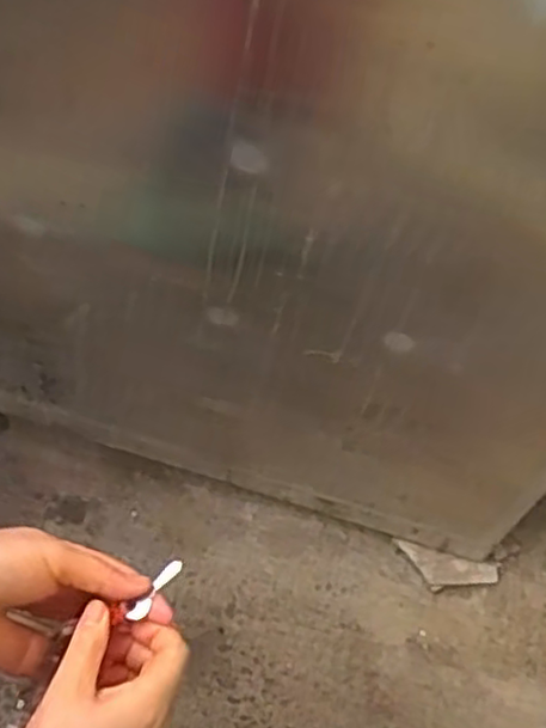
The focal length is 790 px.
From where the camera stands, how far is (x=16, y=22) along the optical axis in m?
0.706

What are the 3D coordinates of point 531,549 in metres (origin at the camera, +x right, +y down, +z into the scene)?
(0.428, 0.307, 1.310)

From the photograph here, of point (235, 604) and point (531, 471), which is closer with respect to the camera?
point (531, 471)

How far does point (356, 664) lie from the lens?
1.180m

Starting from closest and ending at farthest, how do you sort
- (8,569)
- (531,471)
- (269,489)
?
(8,569)
(531,471)
(269,489)

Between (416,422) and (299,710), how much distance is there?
460mm

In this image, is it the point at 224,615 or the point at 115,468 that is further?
the point at 115,468

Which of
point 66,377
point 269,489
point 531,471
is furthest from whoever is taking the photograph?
point 269,489

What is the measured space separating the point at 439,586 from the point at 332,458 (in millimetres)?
304

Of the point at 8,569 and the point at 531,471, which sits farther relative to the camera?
the point at 531,471

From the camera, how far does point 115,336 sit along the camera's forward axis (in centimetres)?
105.5

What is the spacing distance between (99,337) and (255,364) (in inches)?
8.31

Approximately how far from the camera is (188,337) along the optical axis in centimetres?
101.4

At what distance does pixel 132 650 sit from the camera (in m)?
0.422

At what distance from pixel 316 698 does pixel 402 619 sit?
0.609 ft

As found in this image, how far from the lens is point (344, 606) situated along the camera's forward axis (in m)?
1.237

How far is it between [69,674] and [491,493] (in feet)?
2.705

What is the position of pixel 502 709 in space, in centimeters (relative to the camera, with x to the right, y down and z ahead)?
(33.5, 50.4, 115.8)

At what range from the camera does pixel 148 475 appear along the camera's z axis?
4.505 ft

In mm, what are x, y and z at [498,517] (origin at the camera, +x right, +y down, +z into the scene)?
(331, 224, 1158)

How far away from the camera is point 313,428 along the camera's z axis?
3.594 ft

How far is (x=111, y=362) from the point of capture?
109.2cm

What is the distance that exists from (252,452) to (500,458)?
1.206 feet
